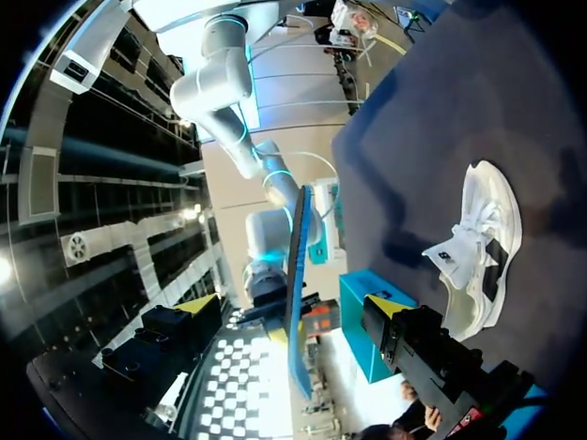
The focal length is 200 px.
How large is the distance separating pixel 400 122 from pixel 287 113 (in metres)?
1.891

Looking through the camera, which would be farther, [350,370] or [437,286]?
[350,370]

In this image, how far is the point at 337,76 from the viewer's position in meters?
2.094

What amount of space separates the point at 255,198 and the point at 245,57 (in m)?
1.973

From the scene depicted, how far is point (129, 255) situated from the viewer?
381.6 centimetres

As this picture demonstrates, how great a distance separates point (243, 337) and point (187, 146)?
326.97 inches

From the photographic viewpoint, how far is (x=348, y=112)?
210.6 centimetres

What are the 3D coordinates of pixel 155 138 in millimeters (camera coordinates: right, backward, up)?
(-4344, -4767, 2602)

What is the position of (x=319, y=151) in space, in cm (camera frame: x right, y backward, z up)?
(29.7, -213.8, 77.4)

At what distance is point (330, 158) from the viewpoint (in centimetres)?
215.6

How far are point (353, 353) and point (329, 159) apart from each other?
195.0cm

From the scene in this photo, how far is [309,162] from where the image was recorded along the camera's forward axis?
84.71 inches

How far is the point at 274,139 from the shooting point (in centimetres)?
206.1

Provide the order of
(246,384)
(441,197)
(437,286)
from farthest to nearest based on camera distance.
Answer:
1. (246,384)
2. (437,286)
3. (441,197)

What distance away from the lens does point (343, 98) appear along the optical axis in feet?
7.067

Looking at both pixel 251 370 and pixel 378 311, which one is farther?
pixel 251 370

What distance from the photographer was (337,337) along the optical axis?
4701mm

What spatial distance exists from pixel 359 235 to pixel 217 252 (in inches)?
294.82

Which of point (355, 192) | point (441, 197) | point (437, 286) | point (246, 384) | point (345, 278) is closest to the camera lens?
point (441, 197)

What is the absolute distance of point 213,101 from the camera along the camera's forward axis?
0.346 metres

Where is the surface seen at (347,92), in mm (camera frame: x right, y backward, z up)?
(688, -2106, 1643)

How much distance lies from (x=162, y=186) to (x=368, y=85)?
6.334 m

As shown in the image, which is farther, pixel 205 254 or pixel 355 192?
pixel 205 254
